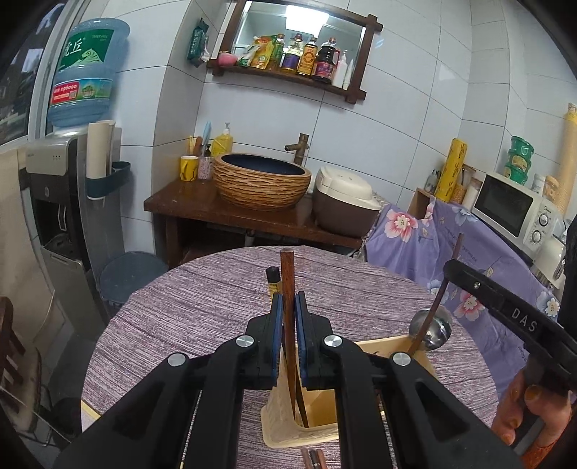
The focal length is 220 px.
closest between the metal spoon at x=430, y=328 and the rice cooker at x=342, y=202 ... The metal spoon.
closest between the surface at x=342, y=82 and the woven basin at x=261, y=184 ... The woven basin at x=261, y=184.
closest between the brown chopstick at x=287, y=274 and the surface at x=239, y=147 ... The brown chopstick at x=287, y=274.
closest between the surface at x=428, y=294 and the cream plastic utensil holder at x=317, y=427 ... The cream plastic utensil holder at x=317, y=427.
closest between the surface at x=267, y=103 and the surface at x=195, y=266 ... The surface at x=195, y=266.
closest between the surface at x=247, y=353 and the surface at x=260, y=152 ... The surface at x=247, y=353.
